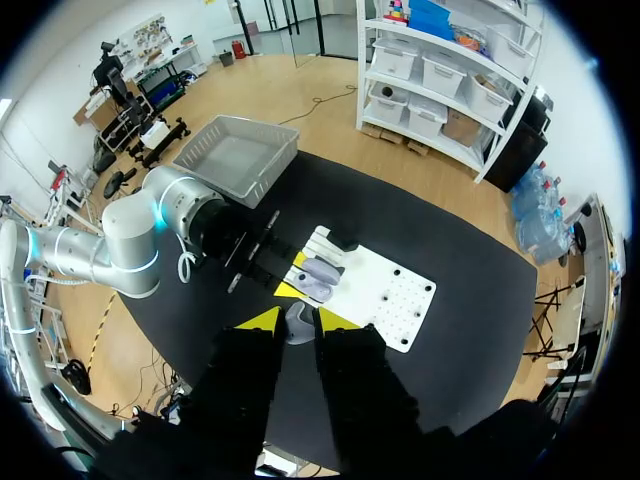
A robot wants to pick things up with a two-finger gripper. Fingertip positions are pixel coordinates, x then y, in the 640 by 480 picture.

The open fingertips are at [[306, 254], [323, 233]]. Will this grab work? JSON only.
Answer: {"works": false, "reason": "misses"}

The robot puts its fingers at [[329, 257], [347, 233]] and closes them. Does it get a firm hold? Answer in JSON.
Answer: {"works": true}

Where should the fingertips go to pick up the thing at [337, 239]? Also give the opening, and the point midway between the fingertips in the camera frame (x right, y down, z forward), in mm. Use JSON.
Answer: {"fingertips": [[335, 255], [346, 237]], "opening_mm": 46, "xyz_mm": [72, 27, 440]}

